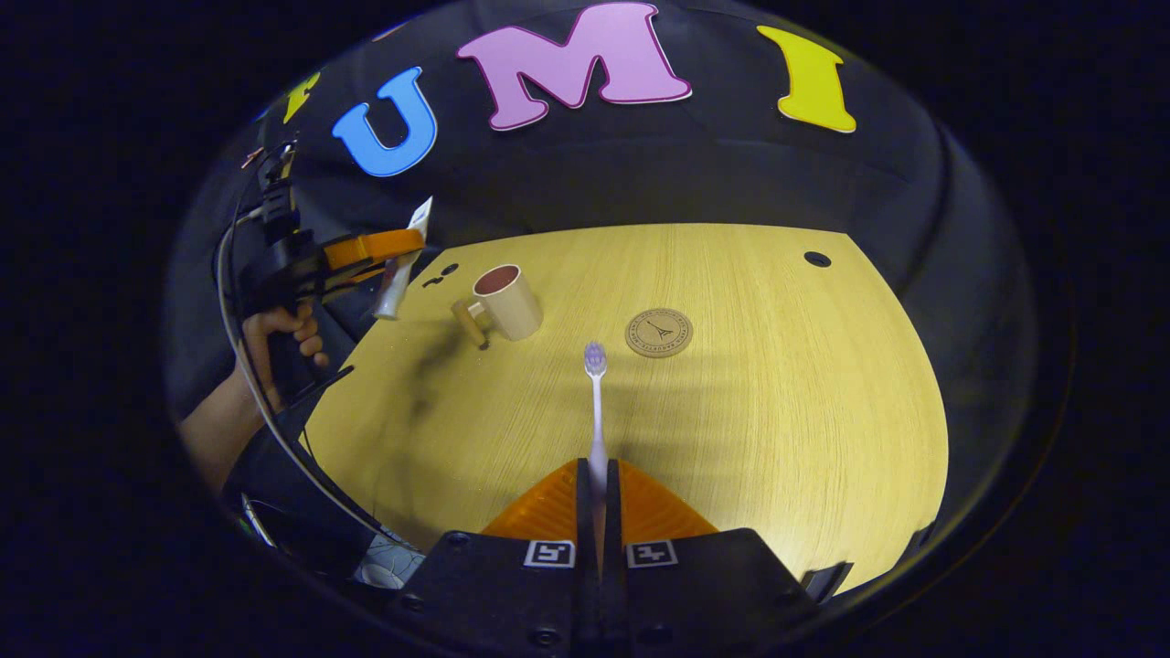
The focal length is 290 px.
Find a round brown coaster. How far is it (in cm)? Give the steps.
Location: (660, 330)
Opposite edges: (626, 332), (692, 332)
Apparent size = 692 − 626 = 66 px
Actual size ≈ 9.2 cm
Distance = focal length × actual size / apparent size = 290 × 9.2 / 66 = 40.4 cm
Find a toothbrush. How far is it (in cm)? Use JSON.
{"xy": [595, 353], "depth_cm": 18.0}
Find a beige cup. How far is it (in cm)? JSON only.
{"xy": [505, 300], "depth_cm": 40.1}
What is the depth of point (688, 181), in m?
0.466
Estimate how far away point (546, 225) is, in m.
0.653
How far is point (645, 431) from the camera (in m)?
0.302
